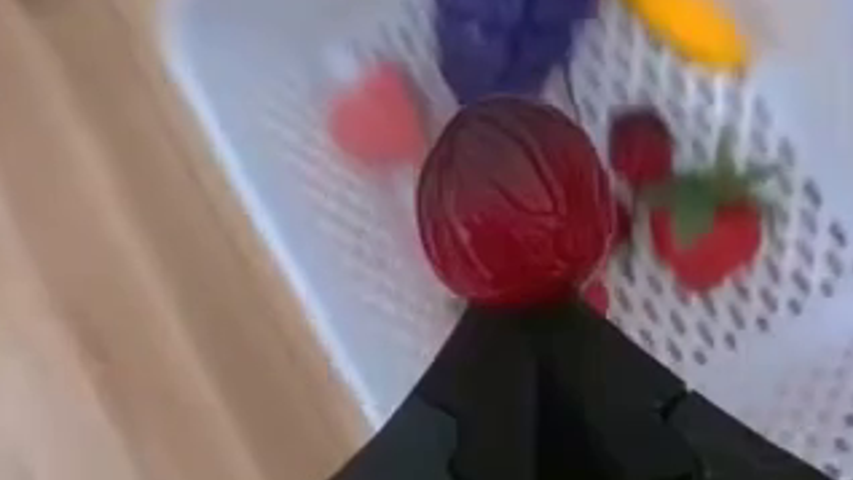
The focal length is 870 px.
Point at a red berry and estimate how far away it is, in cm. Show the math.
Position in the image: (639, 140)
Opposite edges: (641, 111), (641, 189)
Apparent size = 189 − 111 = 78 px
Physical size ≈ 2.5 cm
Distance from the camera = focal length × physical size ÷ apparent size = 870 × 2.5 ÷ 78 = 27.9 cm
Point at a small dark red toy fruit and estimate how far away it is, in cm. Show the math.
Position in the image: (516, 197)
Opposite edges: (493, 101), (533, 301)
Apparent size = √((533 − 493)² + (301 − 101)²) = 204 px
Physical size ≈ 2.4 cm
Distance from the camera = focal length × physical size ÷ apparent size = 870 × 2.4 ÷ 204 = 10.2 cm
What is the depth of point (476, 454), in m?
0.06
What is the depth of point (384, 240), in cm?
26.5
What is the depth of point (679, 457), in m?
0.06
